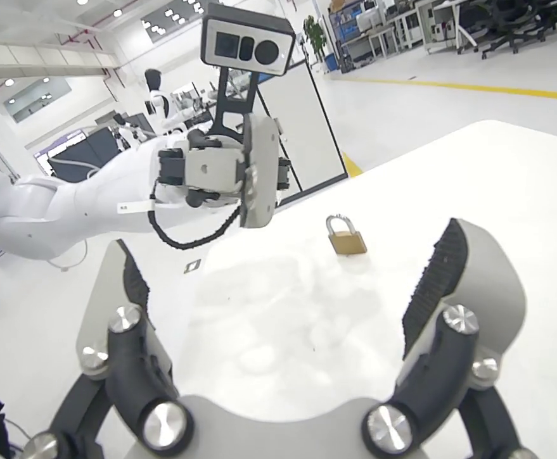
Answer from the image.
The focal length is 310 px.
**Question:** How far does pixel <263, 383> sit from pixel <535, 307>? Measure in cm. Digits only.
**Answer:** 25.4

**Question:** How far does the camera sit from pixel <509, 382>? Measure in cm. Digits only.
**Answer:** 21.7

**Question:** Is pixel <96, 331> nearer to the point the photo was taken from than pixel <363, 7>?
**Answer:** Yes.

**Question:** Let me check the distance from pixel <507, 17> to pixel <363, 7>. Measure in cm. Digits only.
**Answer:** 287.4

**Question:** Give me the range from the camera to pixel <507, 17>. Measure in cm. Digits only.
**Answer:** 330.8

